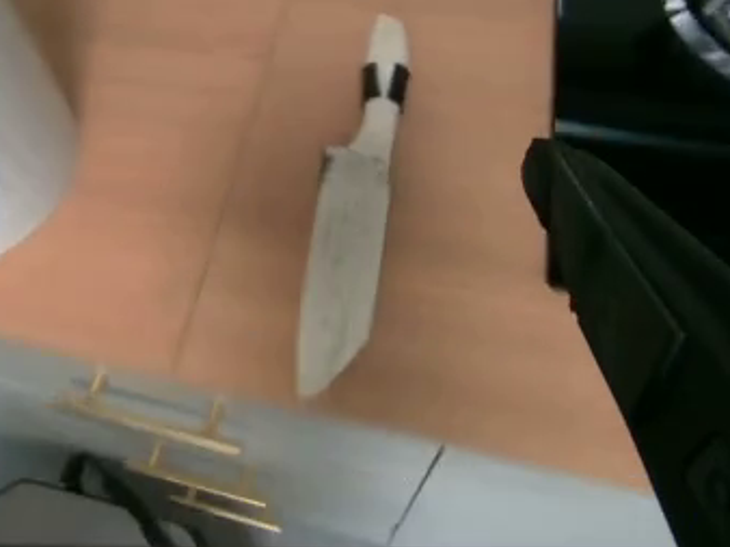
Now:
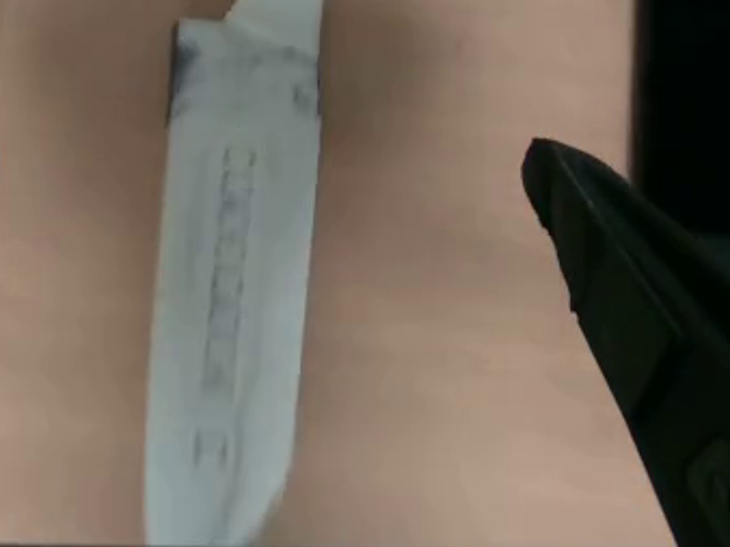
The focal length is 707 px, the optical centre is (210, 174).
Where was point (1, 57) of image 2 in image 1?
[242, 161]
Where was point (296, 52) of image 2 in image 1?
[380, 159]
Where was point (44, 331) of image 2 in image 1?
[253, 276]
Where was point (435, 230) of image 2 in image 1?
[447, 245]
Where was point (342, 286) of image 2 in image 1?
[399, 267]
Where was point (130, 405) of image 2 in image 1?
[292, 311]
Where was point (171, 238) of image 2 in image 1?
[317, 235]
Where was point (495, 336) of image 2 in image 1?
[478, 295]
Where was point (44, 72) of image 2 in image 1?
[261, 168]
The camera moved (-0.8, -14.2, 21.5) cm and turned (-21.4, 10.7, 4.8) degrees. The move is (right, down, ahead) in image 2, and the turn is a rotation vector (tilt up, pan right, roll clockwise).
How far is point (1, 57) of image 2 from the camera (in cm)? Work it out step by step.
Same point in image 1: (242, 161)
Lens distortion: small
Corrected for the turn = (242, 161) rotated by (21.4, -10.7, -4.8) degrees = (92, -117)
Parallax in y = -117 - 57 = -174 px
Pixels from centre = -117 - 174 = -291 px
Depth = (focal length × move down - pixels from centre × move ahead) / parallax = (707 × (-14.2) - (-291) × 21.5) / (-174) = (-10039.4 - (-6256.5)) / (-174) = -3782.9 / (-174) = 21.7 cm
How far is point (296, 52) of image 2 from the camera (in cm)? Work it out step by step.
Same point in image 1: (380, 159)
Lens distortion: small
Corrected for the turn = (380, 159) rotated by (21.4, -10.7, -4.8) degrees = (238, -126)
Parallax in y = -126 - 52 = -178 px
Pixels from centre = -126 - 174 = -300 px
Depth = (focal length × move down - pixels from centre × move ahead) / parallax = (707 × (-14.2) - (-300) × 21.5) / (-178) = (-10039.4 - (-6450)) / (-178) = -3589.4 / (-178) = 20.2 cm
